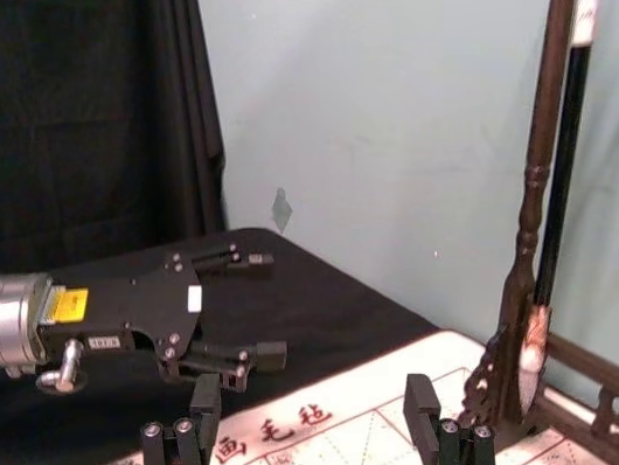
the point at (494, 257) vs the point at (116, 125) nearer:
The point at (494, 257)
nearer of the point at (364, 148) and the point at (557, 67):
The point at (557, 67)
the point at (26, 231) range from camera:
764 mm
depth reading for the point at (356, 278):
621 mm
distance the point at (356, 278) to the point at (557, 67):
411 mm
